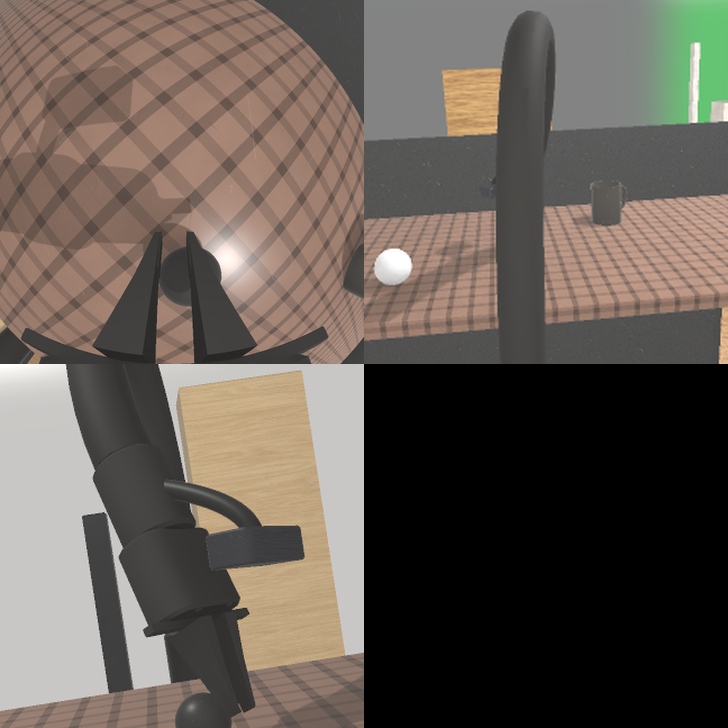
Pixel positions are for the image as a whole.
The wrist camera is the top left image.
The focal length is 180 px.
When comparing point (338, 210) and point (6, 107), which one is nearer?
point (6, 107)

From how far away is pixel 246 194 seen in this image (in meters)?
0.12

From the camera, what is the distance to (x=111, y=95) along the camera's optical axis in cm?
11.5

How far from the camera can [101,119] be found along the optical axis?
0.11 metres

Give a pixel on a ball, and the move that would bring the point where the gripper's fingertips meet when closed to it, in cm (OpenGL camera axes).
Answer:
(178, 275), offset (0.3, -1.8, 1.1)

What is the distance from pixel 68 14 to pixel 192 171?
24.8 cm

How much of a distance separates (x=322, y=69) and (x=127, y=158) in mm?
260

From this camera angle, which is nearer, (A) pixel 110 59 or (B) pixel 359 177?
(A) pixel 110 59

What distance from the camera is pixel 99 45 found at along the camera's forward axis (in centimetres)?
11.5

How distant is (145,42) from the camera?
12.0 cm

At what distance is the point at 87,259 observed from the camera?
109 millimetres

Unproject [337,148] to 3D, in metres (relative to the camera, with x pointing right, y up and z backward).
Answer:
(0.171, 0.036, -0.138)

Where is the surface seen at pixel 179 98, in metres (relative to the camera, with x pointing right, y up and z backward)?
(-0.001, 0.062, -0.121)

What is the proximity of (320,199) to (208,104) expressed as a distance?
0.446 ft

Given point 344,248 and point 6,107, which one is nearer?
point 6,107

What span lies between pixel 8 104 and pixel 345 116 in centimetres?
38.6

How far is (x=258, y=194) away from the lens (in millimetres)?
125

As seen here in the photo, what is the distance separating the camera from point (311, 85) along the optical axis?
0.453 feet
